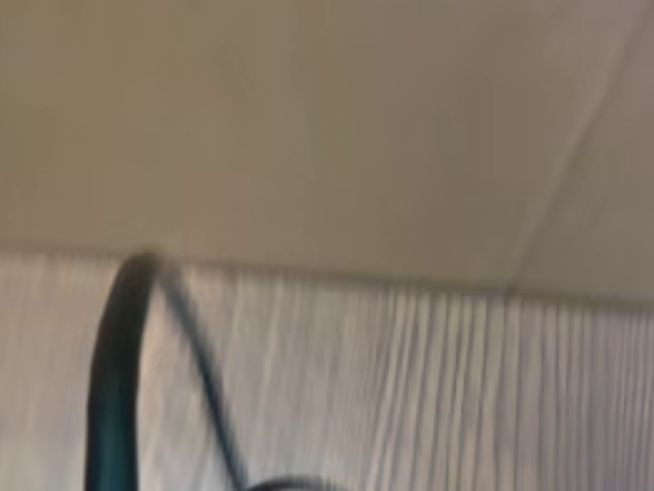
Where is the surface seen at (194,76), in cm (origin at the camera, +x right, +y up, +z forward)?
(-5.0, 6.3, 30.5)

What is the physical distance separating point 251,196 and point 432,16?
0.514ft

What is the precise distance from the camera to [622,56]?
27.6 centimetres

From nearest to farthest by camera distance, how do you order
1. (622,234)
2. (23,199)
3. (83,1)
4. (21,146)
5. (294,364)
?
(83,1)
(21,146)
(622,234)
(23,199)
(294,364)

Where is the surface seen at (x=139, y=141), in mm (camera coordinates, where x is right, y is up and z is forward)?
(-83, 46, 354)

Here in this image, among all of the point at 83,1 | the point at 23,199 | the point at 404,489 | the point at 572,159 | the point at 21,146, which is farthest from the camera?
the point at 404,489

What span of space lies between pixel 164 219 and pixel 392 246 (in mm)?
120

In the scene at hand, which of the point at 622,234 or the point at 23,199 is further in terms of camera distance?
the point at 23,199

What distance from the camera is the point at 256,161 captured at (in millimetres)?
364

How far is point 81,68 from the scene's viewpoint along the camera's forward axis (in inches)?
11.98

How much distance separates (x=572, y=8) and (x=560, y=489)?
0.280 metres

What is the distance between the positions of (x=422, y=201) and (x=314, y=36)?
12.7 centimetres

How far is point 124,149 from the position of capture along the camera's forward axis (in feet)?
1.191

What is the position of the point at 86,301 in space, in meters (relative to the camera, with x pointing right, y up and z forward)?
(-0.155, -0.036, 0.508)

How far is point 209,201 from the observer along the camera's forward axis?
0.409 m

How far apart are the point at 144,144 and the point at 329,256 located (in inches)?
5.62

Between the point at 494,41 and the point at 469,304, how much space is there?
0.245 metres

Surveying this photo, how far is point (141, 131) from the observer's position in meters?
0.347

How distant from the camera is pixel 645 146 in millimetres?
322

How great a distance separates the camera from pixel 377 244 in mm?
439

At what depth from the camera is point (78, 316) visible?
505mm

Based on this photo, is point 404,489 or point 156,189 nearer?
point 156,189

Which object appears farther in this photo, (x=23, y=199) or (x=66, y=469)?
(x=66, y=469)
